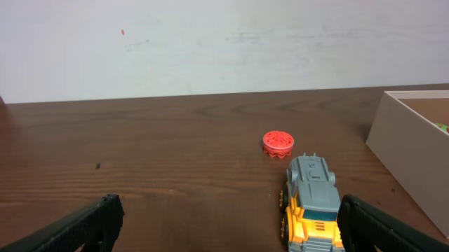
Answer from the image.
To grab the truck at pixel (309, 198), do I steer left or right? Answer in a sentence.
Relative to the gripper, the truck at pixel (309, 198) is on the right.
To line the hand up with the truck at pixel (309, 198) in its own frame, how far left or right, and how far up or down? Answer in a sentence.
To center the truck at pixel (309, 198) on the tool axis, the gripper moves 3.3 inches to the right and 3.6 inches down.
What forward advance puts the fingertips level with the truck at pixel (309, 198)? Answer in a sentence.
The fingertips would come level with the truck at pixel (309, 198) after a forward move of 3.9 inches.
